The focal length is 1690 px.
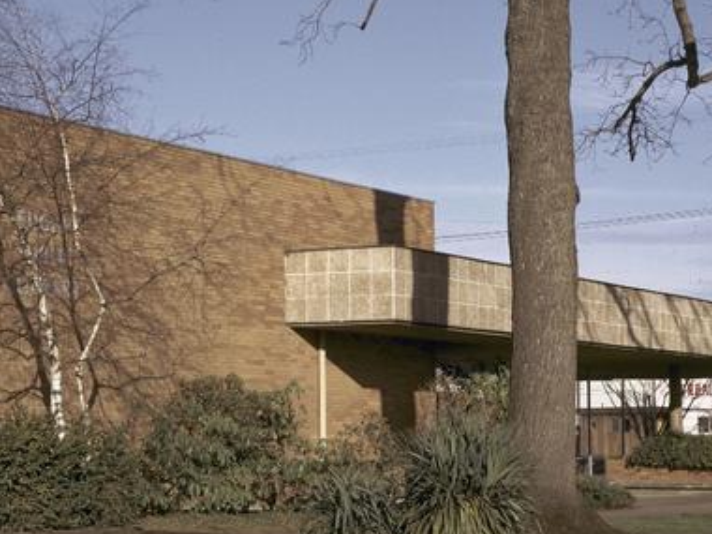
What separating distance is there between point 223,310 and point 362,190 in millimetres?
6456

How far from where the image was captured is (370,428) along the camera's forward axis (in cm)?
2949

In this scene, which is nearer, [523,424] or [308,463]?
[523,424]

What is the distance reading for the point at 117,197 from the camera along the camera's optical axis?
25.8 meters

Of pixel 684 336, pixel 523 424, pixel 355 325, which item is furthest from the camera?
pixel 684 336

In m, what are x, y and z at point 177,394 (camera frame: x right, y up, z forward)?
(-2.87, -2.04, 27.14)

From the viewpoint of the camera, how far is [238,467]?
26.4m

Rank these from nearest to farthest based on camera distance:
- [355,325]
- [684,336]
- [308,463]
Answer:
[308,463], [355,325], [684,336]

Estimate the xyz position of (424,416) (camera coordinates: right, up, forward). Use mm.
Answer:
(1437, -3149, 35696)

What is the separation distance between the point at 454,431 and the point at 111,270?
7.47m

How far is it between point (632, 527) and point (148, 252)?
8816 mm

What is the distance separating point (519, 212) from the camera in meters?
22.3

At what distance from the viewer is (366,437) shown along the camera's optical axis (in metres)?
31.4

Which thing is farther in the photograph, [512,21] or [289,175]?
[289,175]

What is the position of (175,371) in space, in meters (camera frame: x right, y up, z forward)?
(-3.02, -1.75, 28.22)

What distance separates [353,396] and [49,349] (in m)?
10.7

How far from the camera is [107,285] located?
25672 millimetres

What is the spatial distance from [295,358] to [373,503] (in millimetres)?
12080

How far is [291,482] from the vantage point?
27138mm

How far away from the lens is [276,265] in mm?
32099

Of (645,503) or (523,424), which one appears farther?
(645,503)

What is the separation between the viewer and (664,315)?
1652 inches

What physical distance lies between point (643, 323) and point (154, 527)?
19.1m
